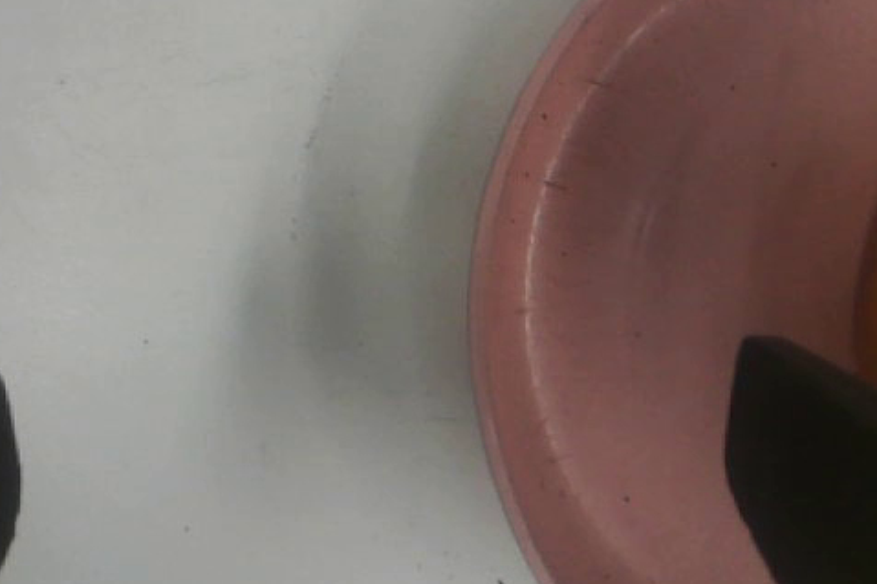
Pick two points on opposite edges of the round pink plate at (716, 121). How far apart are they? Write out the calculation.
Actual size ≈ 8.7 cm
Edge pixels: (493, 176), (859, 257)
Size in the image = sqrt((859 - 493)^2 + (257 - 176)^2) = 375 px
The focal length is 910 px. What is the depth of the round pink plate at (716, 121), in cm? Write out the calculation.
Distance from the camera = focal length * actual size / size in the image = 910 * 8.7 / 375 = 21.1 cm
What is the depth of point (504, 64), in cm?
21.4
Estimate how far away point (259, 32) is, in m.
0.212
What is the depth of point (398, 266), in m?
0.214
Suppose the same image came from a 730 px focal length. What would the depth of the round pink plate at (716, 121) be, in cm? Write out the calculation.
Distance from the camera = focal length * actual size / size in the image = 730 * 8.7 / 375 = 16.9 cm
